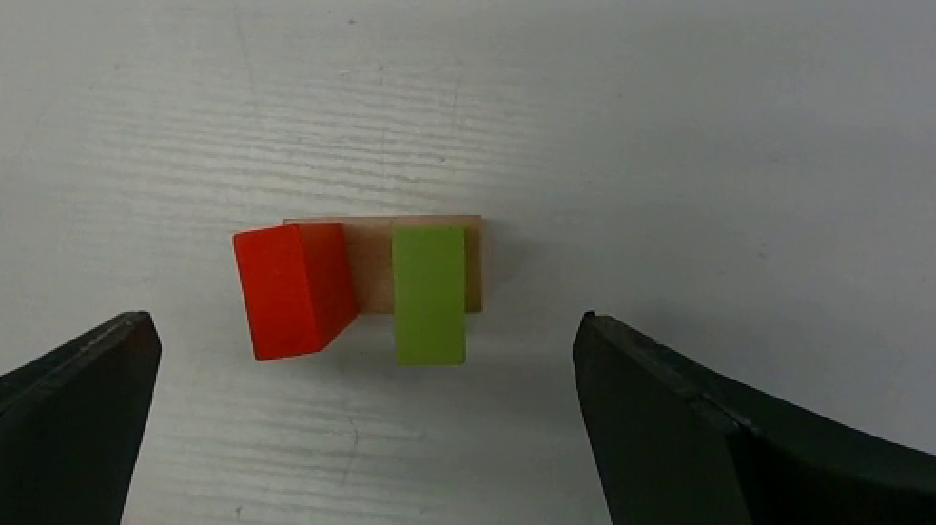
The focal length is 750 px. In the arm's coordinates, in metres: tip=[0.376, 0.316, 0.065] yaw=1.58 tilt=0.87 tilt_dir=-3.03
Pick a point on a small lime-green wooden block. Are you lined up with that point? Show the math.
Small lime-green wooden block: at (429, 253)
Spot straight below the gripper: (379, 312)
Error right in the picture ~ 0.013 m
Error up in the picture ~ 0.016 m
Picture right, in the arm's axes = (cos(yaw), sin(yaw)) = (cos(1.58), sin(1.58)) = (-0.009, 1.000)
Picture up, in the arm's axes = (-sin(yaw), cos(yaw)) = (-1.000, -0.009)
Move = error right * picture right + error up * picture up = 0.013 * (-0.009, 1.000) + 0.016 * (-1.000, -0.009) = (-0.016, 0.013) m
Target = tip + move = (0.376, 0.316) + (-0.016, 0.013) = (0.360, 0.329) m
Length of the move = sqrt((-0.016)**2 + 0.013**2) = 0.021 m
Lined up (within 0.02 m)? 0.021 >= 0.02, so no
